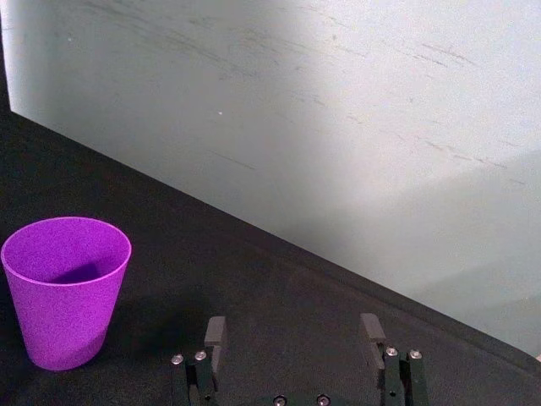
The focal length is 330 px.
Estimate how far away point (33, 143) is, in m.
0.442
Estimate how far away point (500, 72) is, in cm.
53.4
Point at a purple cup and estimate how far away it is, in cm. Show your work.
Position in the image: (64, 262)
Endpoints: (56, 218), (94, 355)
Size in pixels = √((94 - 56)² + (355 - 218)²) = 142 px
Actual size ≈ 9.8 cm
Distance = focal length × actual size / size in pixels = 330 × 9.8 / 142 = 22.8 cm
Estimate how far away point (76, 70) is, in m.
0.790
